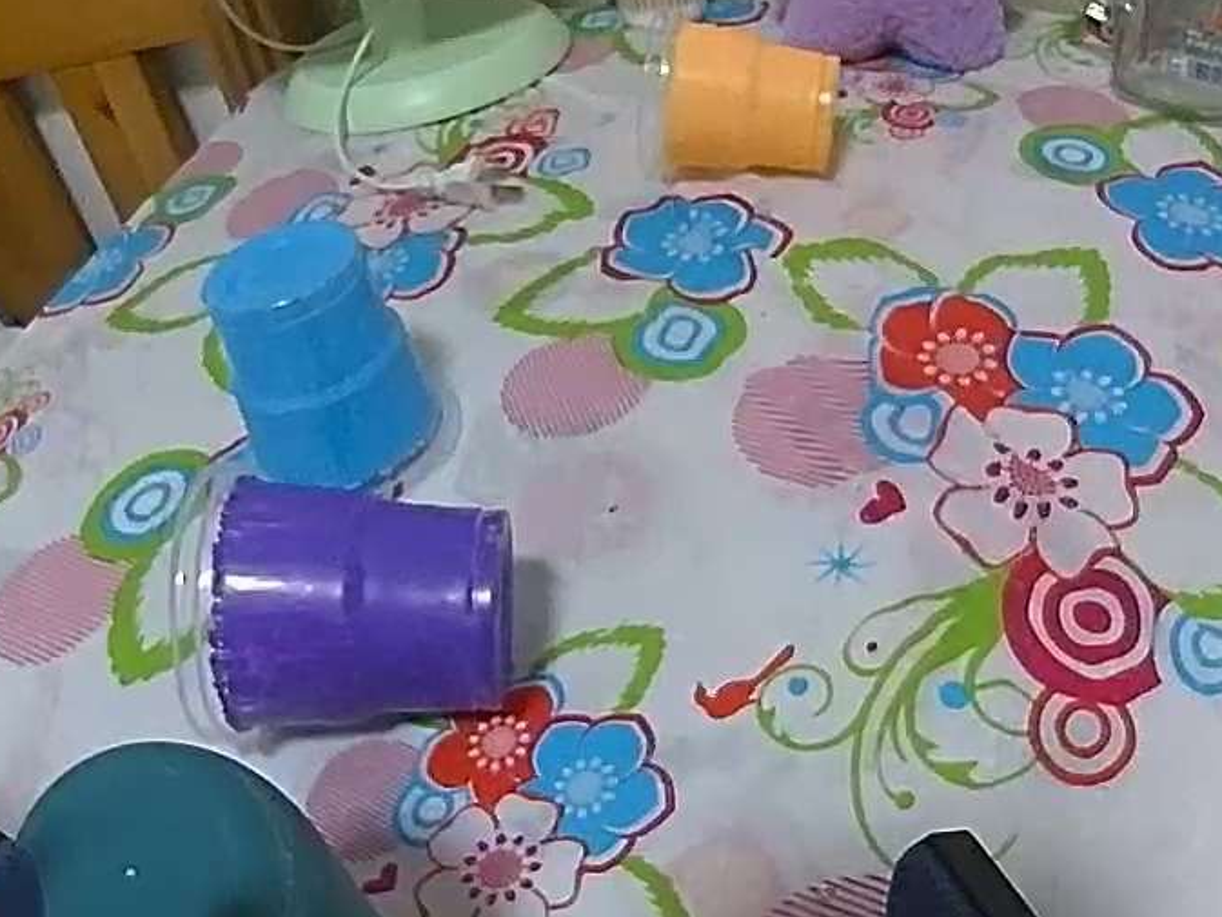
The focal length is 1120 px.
Is the purple cup seen at (354, 607) more than 3.9 centimetres wide, edge to edge? Return a boolean.
True

The blue cup seen at (324, 369) is how far from the camera? [centimetres] Number only.
34.7

Out of the orange cup seen at (747, 98) and the purple cup seen at (354, 607), which one is the farther away?
orange cup

